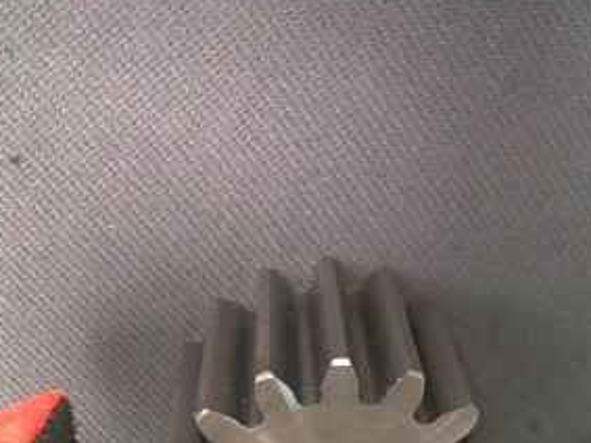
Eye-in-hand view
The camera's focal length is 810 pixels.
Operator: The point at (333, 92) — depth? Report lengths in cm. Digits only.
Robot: 10.2
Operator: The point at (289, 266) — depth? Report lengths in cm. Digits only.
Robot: 11.1
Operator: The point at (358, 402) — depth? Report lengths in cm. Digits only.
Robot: 9.0
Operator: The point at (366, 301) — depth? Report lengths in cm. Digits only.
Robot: 10.8
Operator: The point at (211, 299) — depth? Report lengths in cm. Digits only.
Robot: 11.3
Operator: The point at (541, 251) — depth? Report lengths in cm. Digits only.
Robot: 11.2
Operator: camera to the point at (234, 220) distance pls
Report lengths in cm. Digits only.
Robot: 10.8
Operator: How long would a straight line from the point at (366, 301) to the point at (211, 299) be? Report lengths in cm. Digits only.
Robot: 2.2
